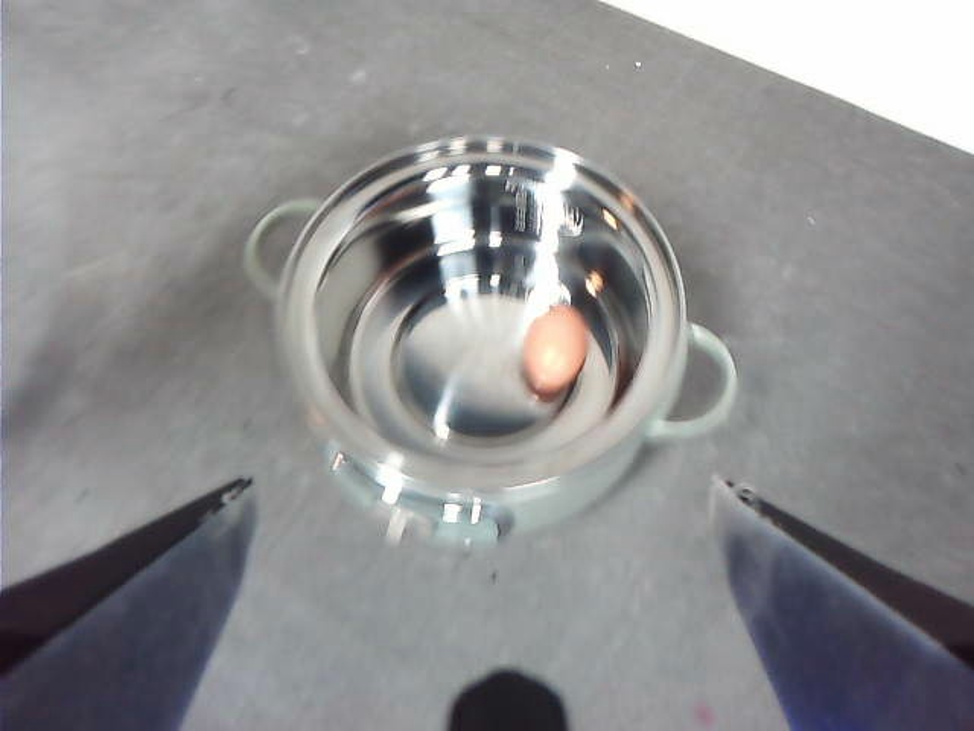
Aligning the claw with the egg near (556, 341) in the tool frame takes 40 millimeters right and 83 millimeters down.
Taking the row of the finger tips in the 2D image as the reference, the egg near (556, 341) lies above it.
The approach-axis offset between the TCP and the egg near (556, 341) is 326 millimeters.
